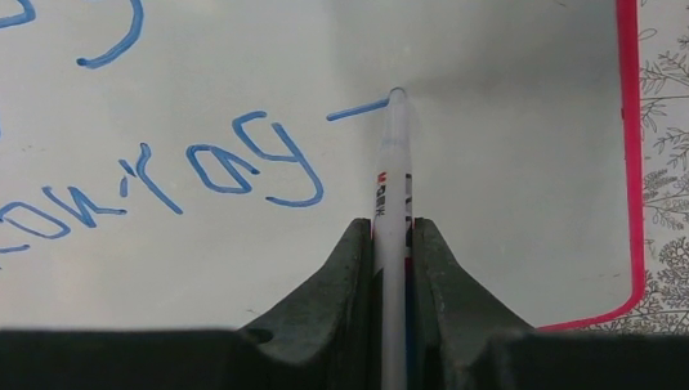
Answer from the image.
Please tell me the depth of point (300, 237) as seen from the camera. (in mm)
232mm
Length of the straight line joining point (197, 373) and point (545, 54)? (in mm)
155mm
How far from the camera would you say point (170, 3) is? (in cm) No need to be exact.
16cm
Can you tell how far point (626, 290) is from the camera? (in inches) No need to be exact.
10in
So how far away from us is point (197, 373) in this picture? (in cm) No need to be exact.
3cm
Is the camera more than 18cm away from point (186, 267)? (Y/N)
Y
